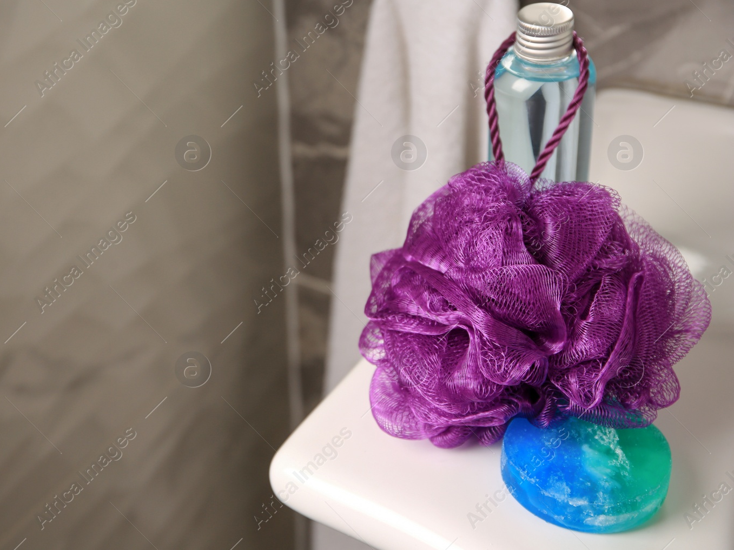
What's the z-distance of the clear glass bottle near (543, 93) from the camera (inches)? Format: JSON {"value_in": 18.8}
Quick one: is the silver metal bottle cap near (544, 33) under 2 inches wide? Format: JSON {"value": true}
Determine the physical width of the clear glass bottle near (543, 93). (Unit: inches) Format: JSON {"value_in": 1.8}
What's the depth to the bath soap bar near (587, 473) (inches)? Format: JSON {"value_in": 17.0}
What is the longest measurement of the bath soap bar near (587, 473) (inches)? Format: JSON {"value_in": 2.8}
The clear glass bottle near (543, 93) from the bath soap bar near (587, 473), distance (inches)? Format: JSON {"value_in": 6.8}
